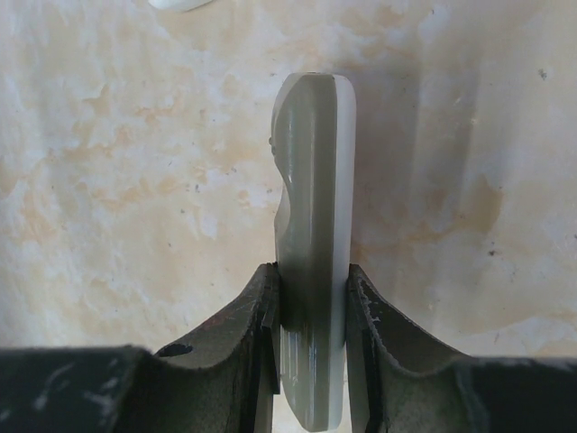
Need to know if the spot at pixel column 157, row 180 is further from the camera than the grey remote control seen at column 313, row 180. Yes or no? yes
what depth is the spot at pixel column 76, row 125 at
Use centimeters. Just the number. 25.5
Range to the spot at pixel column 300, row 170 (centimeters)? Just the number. 11.6
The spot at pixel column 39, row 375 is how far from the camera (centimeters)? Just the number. 3.4
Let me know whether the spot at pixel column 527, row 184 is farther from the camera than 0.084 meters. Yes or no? yes
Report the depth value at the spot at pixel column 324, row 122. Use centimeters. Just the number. 11.0
